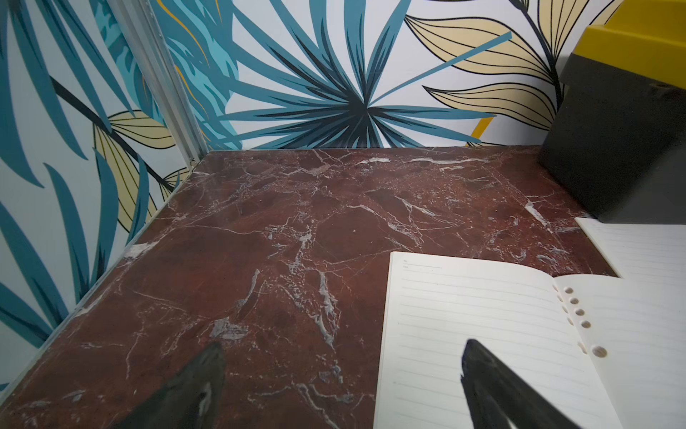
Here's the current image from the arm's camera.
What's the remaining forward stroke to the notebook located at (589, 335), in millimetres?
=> About 64mm.
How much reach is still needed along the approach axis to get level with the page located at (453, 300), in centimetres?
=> 9.3cm in the pointing direction.
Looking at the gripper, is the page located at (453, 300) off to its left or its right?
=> For the page located at (453, 300), it's right.
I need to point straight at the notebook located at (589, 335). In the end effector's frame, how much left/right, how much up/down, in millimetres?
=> Move the gripper 193mm to the right and 76mm down.
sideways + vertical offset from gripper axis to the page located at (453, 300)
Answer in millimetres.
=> In the end effector's frame, pointing the fingers straight at the page located at (453, 300) calls for a shift of 98mm to the right and 70mm down.
